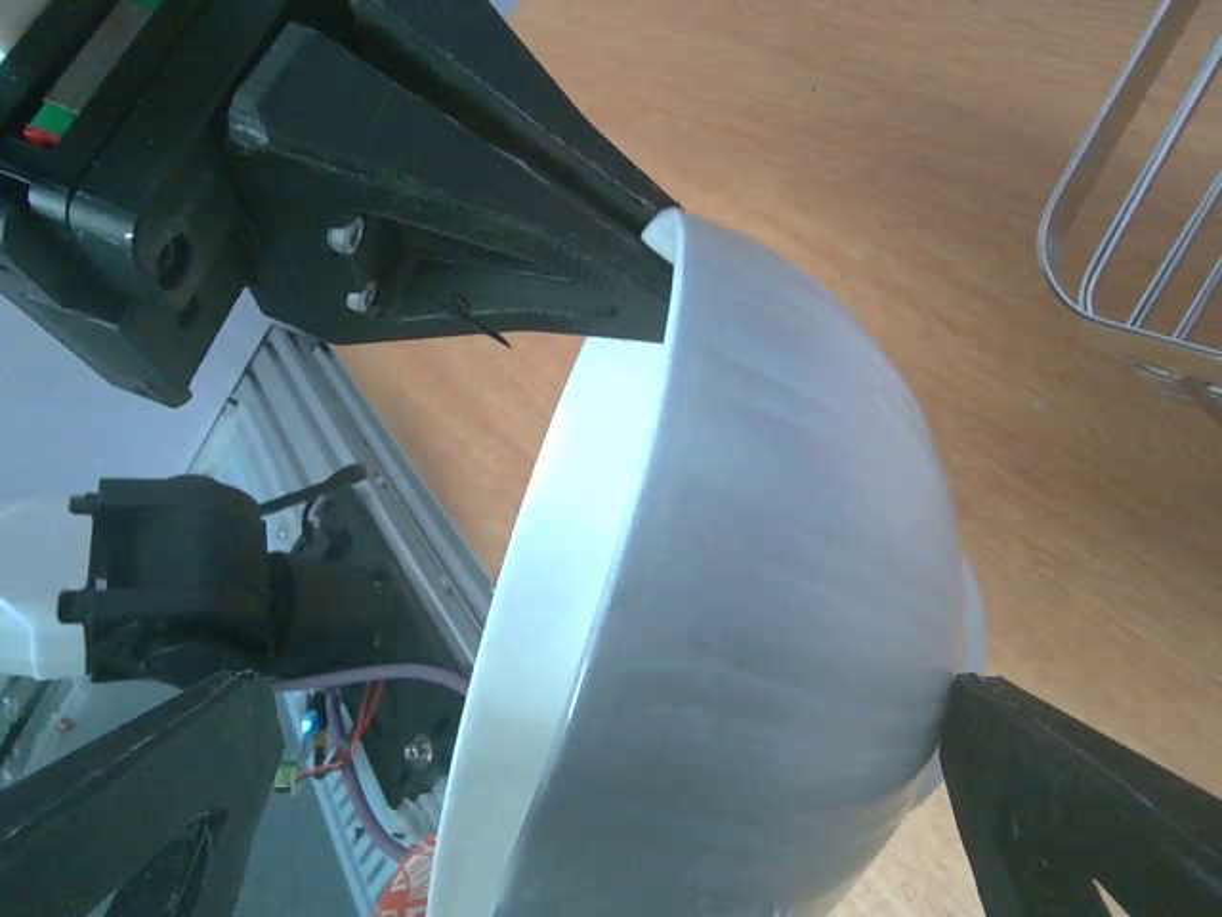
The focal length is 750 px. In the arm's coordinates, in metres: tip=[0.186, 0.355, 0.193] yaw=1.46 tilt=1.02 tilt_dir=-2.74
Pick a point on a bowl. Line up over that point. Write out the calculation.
Bowl: pixel (764, 574)
Going straight down, the gripper lands at: (985, 742)
Offset right in the picture: about 0.029 m (measured in the arm's xy plane; from this camera angle, the point appears left of the landing spot)
Offset up in the picture: about 0.012 m
Picture right, in the arm's axes = (cos(yaw), sin(yaw)) = (cos(1.46), sin(1.46)) = (0.111, 0.994)
Picture up, in the arm's axes = (-sin(yaw), cos(yaw)) = (-0.994, 0.111)
Move = offset right * picture right + offset up * picture up = 0.029 * (0.111, 0.994) + 0.012 * (-0.994, 0.111) = (-0.009, 0.030) m
Goal = tip + move = (0.186, 0.355) + (-0.009, 0.030) = (0.177, 0.385) m
Length of the move = sqrt((-0.009)^2 + 0.030^2) = 0.031 m
Lined up before the move (within 0.02 m)? 0.031 >= 0.02, so no
